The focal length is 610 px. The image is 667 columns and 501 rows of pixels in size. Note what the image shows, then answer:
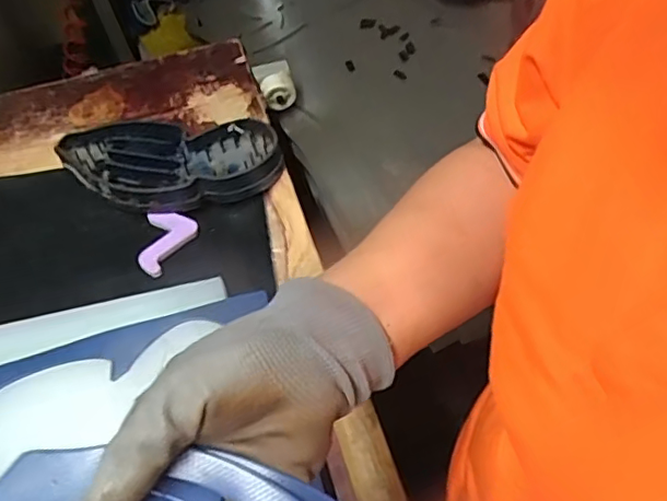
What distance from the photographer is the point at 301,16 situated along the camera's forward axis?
93.0cm

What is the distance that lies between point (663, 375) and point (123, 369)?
1.275 ft

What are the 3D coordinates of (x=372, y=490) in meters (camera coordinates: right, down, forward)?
(0.027, 0.168, 0.425)

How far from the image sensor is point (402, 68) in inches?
32.67

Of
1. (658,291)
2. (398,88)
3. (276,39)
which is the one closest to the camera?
(658,291)

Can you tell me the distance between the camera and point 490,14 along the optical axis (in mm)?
852

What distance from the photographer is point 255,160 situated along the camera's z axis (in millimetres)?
615

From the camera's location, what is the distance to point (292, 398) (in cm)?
25.3

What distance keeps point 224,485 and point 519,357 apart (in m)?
0.13

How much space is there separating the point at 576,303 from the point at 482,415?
8.21 inches

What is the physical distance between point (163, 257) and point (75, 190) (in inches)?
5.23

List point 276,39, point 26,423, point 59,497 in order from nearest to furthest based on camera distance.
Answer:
1. point 59,497
2. point 26,423
3. point 276,39

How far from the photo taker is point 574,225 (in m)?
0.25

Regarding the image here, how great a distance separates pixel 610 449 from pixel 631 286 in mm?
58

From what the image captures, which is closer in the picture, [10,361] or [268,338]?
[268,338]

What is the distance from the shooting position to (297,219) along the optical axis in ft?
1.95

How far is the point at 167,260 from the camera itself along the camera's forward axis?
22.53 inches

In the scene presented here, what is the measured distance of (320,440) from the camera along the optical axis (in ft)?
0.85

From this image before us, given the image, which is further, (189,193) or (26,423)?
(189,193)

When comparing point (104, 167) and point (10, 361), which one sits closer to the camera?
point (10, 361)

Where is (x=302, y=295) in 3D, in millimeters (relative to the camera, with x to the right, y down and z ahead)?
(-14, 21, 280)

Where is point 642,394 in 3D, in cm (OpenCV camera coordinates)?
(10.5, 4.9, 20.7)

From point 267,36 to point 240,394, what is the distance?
2.591 feet
